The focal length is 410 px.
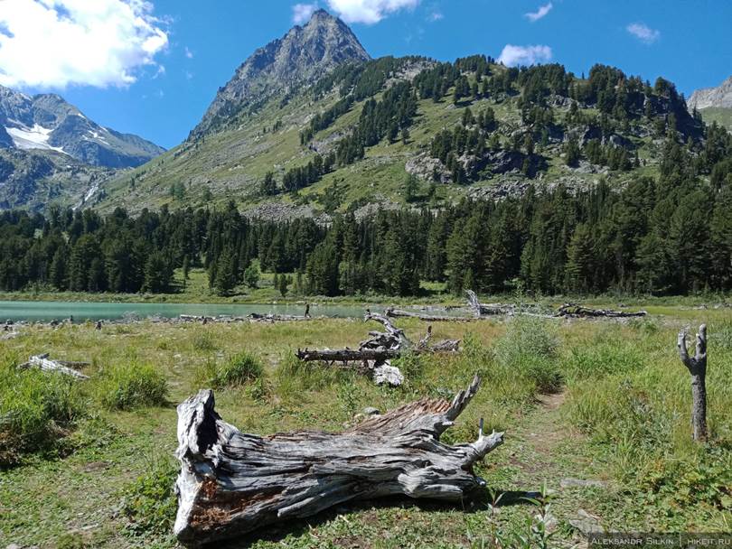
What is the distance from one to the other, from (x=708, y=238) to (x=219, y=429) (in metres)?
93.0

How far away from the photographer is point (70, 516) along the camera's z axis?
5402 millimetres

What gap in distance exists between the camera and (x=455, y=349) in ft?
55.8

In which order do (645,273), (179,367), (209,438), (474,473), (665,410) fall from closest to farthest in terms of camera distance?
(209,438) → (474,473) → (665,410) → (179,367) → (645,273)

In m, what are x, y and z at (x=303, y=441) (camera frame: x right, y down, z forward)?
(-0.90, 2.41, 5.93)

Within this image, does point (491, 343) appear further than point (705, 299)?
No

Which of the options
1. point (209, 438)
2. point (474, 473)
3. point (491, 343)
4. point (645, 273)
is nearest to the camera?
point (209, 438)

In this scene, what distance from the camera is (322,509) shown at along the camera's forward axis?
18.0 feet

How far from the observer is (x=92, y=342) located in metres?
21.3

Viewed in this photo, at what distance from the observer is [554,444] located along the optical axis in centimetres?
832

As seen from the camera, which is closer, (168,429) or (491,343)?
(168,429)

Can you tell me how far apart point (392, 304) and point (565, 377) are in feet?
210

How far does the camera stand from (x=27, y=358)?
15.4 m

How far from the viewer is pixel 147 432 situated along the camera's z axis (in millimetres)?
8742

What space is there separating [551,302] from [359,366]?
62570 mm

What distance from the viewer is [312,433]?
614 cm

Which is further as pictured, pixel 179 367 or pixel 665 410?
pixel 179 367

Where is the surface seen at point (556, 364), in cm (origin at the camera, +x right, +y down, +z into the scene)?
(670, 317, 1453)

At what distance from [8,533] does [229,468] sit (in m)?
2.75

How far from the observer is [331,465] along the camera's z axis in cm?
561

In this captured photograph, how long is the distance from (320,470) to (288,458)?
1.50 feet

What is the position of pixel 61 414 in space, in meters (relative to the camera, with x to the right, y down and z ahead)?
(-6.42, 2.96, 8.68)

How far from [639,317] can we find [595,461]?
34.7 meters
